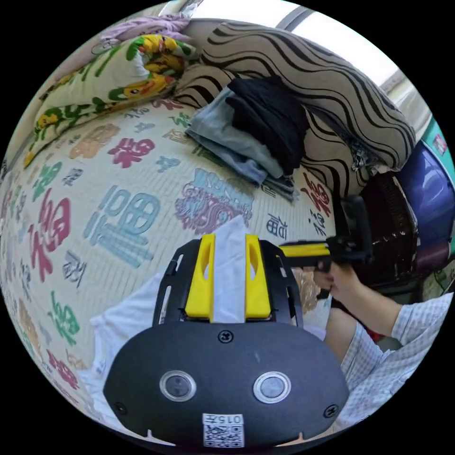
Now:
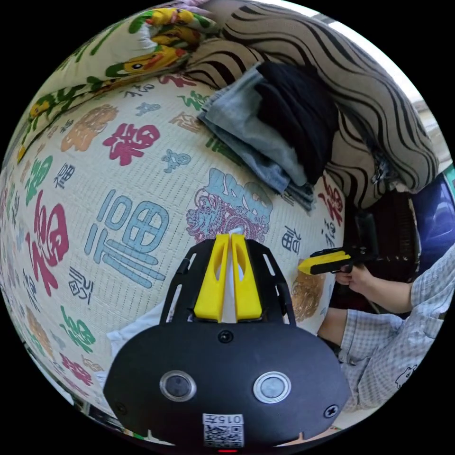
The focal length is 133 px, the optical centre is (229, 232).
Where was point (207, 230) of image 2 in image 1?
[193, 214]
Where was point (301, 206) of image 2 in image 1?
[283, 198]
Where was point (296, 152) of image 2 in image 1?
[268, 148]
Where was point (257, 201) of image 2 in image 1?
[239, 192]
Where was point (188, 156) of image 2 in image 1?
[177, 160]
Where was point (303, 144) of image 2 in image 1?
[272, 139]
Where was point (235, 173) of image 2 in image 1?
[217, 171]
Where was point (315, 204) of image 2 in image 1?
[298, 196]
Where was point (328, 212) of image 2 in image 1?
[314, 204]
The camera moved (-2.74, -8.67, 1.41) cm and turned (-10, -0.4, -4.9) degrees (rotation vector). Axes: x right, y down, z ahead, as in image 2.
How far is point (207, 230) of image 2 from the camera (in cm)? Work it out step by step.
Same point in image 1: (193, 214)
Lens distortion: small
Corrected for the turn = (193, 214) rotated by (10, 0.4, 4.9) degrees = (195, 186)
Shift in y = 186 − 230 = -44 px
Pixels from centre = 186 − 232 = -46 px
Depth = (focal length × move down − pixels from centre × move ahead) / shift = (133 × (-8.67) − (-46) × 1.41) / (-44) = (-1153.11 − (-64.86)) / (-44) = -1088.25 / (-44) = 24.7 cm
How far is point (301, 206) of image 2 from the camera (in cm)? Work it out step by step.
Same point in image 1: (283, 198)
Lens distortion: too large to triangulate
Depth by eye ≈ 37.1 cm
